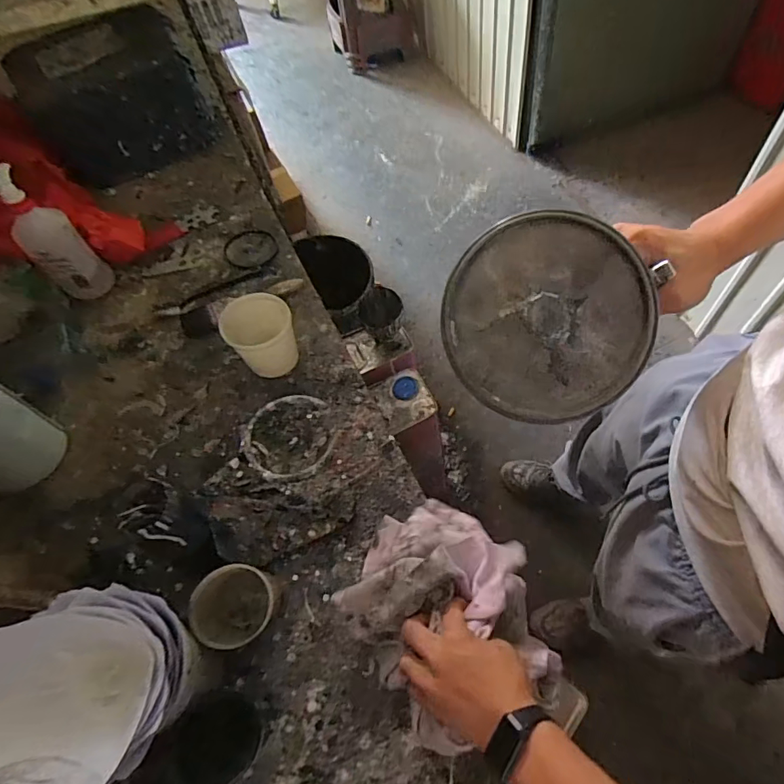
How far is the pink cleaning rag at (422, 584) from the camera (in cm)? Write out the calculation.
Opposite edges: (431, 500), (542, 679)
True span: about 22.1 cm
Span in the image = sqrt((542 - 431)^2 + (679 - 500)^2) = 211 px
Focal length: about 480 px
Depth = focal length * true span / span in the image = 480 * 22.1 / 211 = 50.3 cm
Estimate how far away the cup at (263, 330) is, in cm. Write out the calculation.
Opposite edges: (261, 292), (261, 377)
True span: about 12.2 cm
Span in the image = 377 - 292 = 85 px
Depth = focal length * true span / span in the image = 480 * 12.2 / 85 = 68.9 cm
